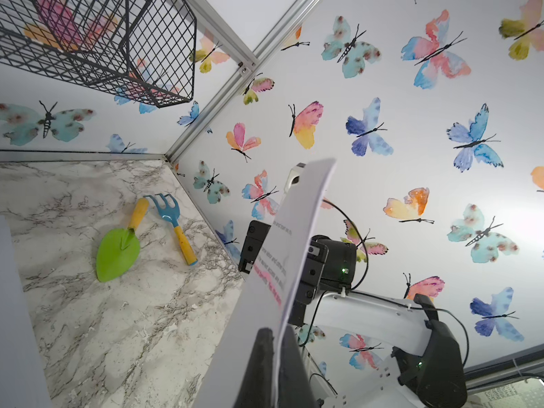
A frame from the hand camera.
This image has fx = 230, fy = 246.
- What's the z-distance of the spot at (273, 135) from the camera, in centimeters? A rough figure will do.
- about 71 cm
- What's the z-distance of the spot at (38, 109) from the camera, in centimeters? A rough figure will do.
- about 40 cm
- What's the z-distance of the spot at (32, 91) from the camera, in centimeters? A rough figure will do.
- about 37 cm
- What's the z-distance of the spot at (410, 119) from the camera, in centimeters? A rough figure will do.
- about 59 cm
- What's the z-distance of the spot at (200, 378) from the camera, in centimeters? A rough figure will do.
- about 45 cm
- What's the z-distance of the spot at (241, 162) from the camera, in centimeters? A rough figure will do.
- about 75 cm
